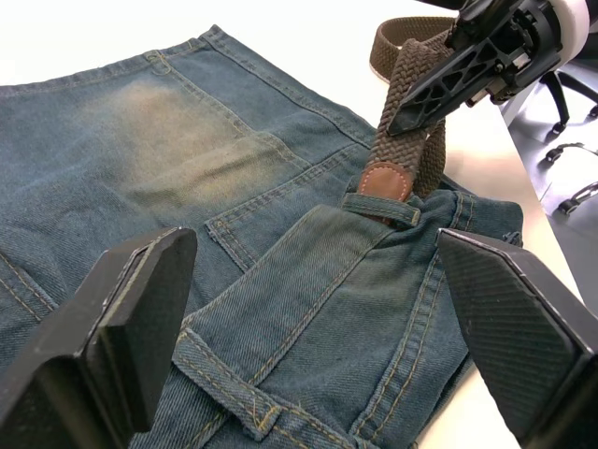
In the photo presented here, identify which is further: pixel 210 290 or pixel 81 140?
pixel 81 140

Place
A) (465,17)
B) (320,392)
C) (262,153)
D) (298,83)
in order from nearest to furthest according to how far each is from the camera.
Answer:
1. (320,392)
2. (465,17)
3. (262,153)
4. (298,83)

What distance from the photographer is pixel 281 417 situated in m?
0.164

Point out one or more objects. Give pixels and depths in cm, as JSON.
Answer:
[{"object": "belt", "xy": [390, 150], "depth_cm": 25.1}]

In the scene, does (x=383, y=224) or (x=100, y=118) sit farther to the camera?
(x=100, y=118)

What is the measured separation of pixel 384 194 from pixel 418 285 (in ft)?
0.212

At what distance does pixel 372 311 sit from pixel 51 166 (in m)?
0.244

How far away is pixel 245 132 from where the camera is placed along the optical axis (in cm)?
31.2

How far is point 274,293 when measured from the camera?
0.678ft

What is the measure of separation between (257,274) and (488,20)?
0.682 feet

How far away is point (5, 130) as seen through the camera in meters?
0.292

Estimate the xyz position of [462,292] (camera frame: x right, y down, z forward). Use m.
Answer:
(0.041, 0.017, 0.091)

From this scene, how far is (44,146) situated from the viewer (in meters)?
0.280

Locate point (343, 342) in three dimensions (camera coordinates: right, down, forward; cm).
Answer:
(2.3, 6.1, 18.8)

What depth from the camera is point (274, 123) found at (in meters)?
0.325

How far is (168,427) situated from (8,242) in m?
0.153

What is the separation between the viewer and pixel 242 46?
0.435m

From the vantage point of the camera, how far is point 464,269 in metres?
0.089
